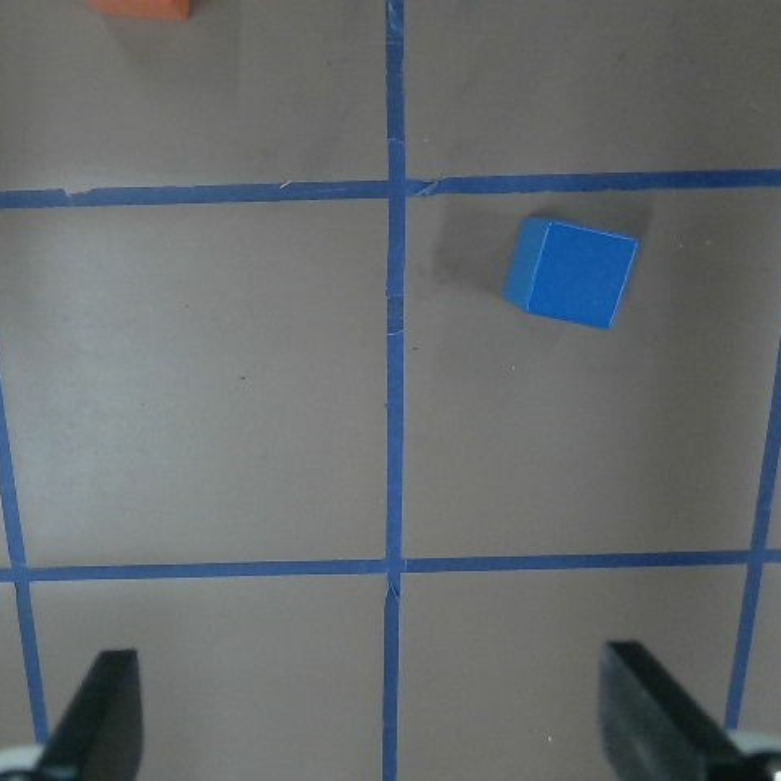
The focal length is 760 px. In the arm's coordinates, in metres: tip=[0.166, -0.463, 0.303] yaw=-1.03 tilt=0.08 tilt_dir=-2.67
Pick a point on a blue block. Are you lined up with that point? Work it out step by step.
Blue block: at (571, 269)
Spot straight below the gripper: (332, 386)
Gap right in the picture ~ 0.126 m
Gap up in the picture ~ 0.070 m
Picture right, in the arm's axes = (cos(yaw), sin(yaw)) = (cos(-1.03), sin(-1.03)) = (0.515, -0.857)
Picture up, in the arm's axes = (-sin(yaw), cos(yaw)) = (0.857, 0.515)
Move = gap right * picture right + gap up * picture up = 0.126 * (0.515, -0.857) + 0.070 * (0.857, 0.515) = (0.125, -0.072) m
Target = tip + move = (0.166, -0.463) + (0.125, -0.072) = (0.291, -0.535) m
Distance to move = sqrt(0.125**2 + (-0.072)**2) = 0.144 m
Lined up (within 0.02 m)? 0.144 >= 0.02, so no
